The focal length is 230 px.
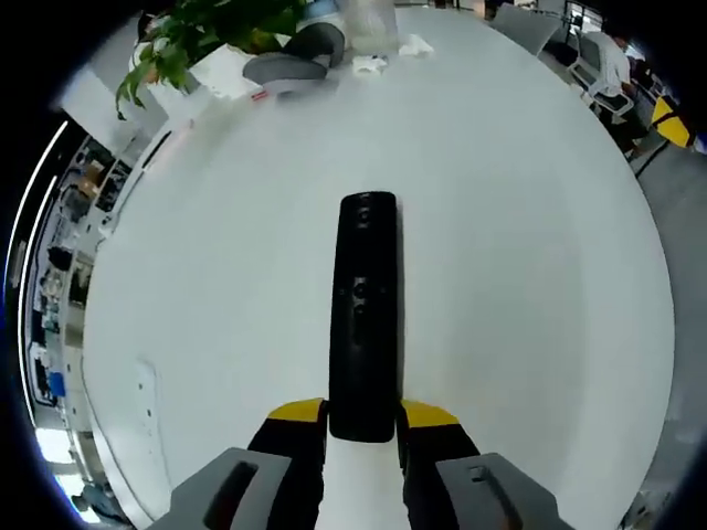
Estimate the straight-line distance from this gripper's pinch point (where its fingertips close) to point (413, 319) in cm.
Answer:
4.3

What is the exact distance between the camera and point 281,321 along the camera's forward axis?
0.146 meters

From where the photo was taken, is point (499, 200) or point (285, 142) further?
point (285, 142)

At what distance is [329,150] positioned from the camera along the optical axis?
7.01 inches

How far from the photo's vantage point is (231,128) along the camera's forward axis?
0.774 ft

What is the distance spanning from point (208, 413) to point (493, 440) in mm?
211

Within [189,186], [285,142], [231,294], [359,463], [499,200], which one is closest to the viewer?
[359,463]

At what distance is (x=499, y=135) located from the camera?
0.153 m

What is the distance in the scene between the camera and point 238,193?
188mm

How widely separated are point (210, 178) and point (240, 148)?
0.050m

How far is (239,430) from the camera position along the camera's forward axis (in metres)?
0.131

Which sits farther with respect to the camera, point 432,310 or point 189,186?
point 189,186

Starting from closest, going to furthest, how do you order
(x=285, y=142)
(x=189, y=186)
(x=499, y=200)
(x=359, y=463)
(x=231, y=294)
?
(x=359, y=463), (x=499, y=200), (x=231, y=294), (x=285, y=142), (x=189, y=186)

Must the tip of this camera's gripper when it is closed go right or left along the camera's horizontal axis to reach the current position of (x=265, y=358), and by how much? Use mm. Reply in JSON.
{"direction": "left", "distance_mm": 65}

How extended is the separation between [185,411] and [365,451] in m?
0.170

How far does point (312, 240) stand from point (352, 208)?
4.4 centimetres

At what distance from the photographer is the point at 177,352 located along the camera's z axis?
159 mm

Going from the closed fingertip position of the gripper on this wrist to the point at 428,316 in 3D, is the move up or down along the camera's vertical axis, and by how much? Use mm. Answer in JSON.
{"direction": "up", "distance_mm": 32}

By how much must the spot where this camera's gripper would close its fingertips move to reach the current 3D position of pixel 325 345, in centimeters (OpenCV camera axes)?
(-2.2, -1.4, 1.2)

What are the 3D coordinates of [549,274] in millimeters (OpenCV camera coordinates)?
(121, -6, 120)

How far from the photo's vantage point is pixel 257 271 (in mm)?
160

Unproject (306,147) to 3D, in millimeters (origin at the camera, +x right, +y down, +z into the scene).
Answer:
(-56, -127, 186)

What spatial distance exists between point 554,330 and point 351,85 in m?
0.319

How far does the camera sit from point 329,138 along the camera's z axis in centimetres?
18.3

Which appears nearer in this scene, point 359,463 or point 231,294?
point 359,463

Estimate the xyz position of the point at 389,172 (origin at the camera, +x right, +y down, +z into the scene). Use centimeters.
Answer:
(1.7, -8.3, 16.0)

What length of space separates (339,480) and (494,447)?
100 millimetres
